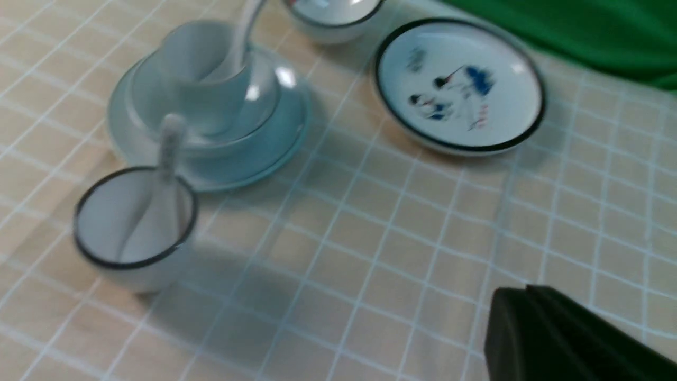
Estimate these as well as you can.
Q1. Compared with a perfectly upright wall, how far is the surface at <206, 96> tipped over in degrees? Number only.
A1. 2

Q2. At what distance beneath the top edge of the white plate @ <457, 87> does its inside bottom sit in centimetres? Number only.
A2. 1.9

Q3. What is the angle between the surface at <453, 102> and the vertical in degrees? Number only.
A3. 89

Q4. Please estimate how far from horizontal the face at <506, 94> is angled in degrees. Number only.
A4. 21

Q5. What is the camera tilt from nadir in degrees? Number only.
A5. 35

